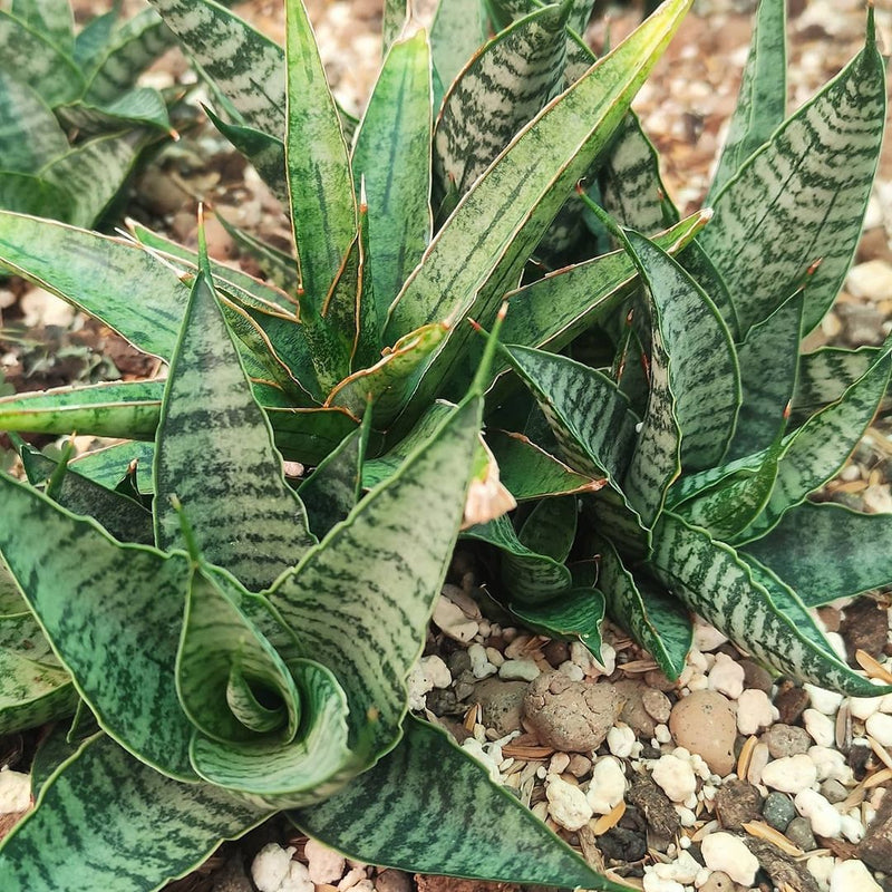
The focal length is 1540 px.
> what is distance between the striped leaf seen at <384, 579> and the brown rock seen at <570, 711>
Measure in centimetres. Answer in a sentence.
The distance is about 10cm.
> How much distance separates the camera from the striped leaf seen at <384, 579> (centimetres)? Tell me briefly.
34cm.
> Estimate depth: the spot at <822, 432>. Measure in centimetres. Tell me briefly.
42cm from the camera.
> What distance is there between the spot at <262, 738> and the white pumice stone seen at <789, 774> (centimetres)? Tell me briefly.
Approximately 15cm.
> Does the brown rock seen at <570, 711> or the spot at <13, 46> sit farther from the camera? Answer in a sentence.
I'd go with the spot at <13, 46>.
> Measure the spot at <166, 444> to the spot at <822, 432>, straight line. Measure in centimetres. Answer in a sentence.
It comes to 18cm.
